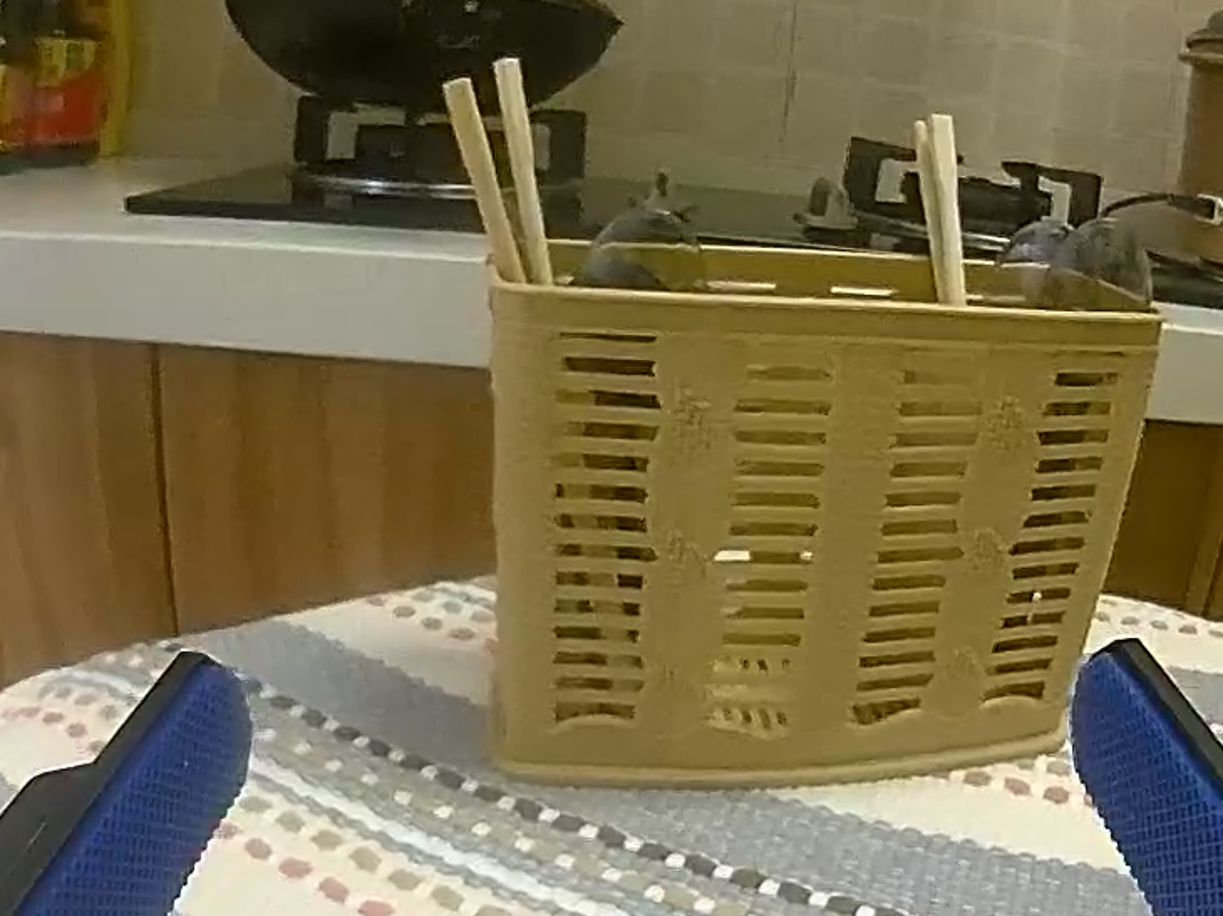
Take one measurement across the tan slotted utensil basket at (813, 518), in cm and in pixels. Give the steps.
True size ~ 16.1 cm
Edge pixels: (825, 252), (825, 777)
Size in pixels = 777 - 252 = 525 px
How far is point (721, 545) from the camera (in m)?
0.263
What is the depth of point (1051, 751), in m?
0.300
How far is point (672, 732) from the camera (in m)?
0.279
